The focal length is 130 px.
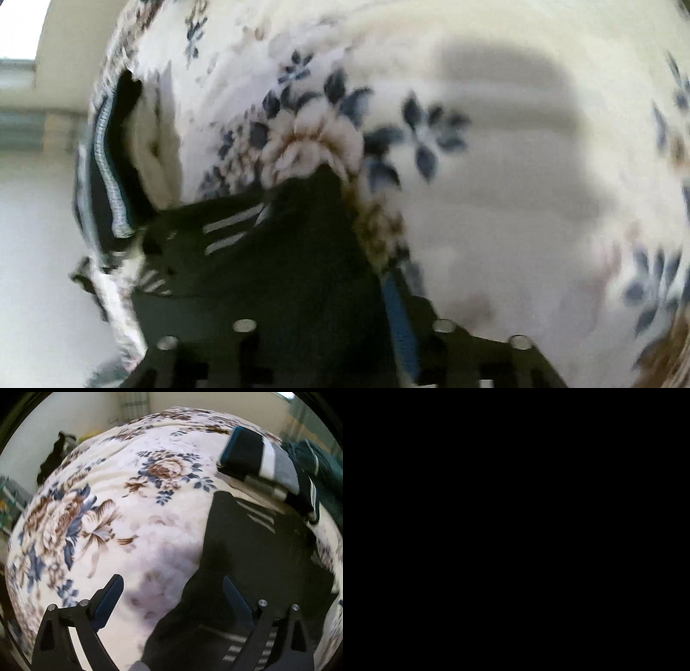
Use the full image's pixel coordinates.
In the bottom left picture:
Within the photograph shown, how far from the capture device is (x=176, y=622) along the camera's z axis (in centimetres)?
14.9

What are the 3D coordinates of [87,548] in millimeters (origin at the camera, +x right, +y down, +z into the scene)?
(-149, 19, 192)

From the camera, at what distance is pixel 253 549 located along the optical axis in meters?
0.203

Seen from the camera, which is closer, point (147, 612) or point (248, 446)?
point (147, 612)

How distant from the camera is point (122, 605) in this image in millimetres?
159

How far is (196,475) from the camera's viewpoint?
0.271m

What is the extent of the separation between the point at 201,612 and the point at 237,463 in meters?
0.265

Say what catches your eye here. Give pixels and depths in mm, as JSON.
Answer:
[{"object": "black garment", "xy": [257, 555], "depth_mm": 198}, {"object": "cream floral blanket", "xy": [120, 529], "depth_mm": 208}]

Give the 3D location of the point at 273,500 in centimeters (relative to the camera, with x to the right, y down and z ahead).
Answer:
(21.5, -8.1, 21.9)

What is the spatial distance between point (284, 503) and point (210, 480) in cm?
17.9

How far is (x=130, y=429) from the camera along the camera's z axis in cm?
42.9

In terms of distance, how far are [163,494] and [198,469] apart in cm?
12.0

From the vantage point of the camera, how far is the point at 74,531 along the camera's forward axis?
205 mm

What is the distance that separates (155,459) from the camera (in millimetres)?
298

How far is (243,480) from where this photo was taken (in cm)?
23.0

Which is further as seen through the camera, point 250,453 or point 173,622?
point 250,453

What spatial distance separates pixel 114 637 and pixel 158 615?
0.257 feet

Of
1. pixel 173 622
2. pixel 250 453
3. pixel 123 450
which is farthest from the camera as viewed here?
pixel 123 450
